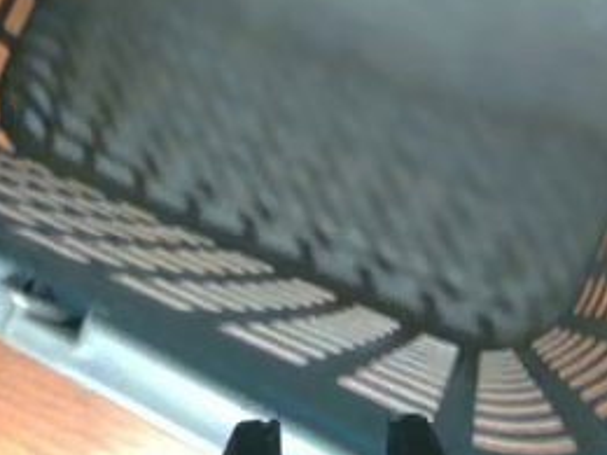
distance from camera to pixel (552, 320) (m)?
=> About 0.380 m from the camera.
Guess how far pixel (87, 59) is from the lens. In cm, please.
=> Somewhere near 46.8 cm.
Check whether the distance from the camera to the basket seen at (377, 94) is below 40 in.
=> Yes.
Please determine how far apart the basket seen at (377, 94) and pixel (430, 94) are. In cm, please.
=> Roughly 3.0 cm in a straight line.
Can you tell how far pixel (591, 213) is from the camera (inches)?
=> Looks like 15.1 in.
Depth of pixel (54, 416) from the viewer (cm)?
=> I'd estimate 47.0 cm.
